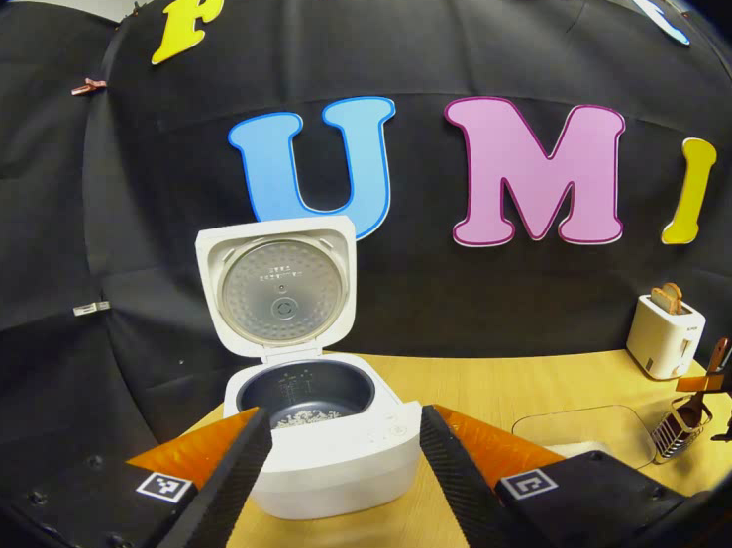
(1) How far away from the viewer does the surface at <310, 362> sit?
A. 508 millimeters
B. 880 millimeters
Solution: A
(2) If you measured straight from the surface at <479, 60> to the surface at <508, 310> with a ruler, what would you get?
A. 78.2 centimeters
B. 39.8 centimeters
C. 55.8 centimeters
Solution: C
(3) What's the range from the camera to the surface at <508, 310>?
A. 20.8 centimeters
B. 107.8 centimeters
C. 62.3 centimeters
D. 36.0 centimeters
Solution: C
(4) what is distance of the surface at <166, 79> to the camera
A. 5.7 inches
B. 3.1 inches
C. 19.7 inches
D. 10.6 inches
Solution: C
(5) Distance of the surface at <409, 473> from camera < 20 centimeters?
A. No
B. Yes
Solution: A
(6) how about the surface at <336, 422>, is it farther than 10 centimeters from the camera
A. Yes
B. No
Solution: A
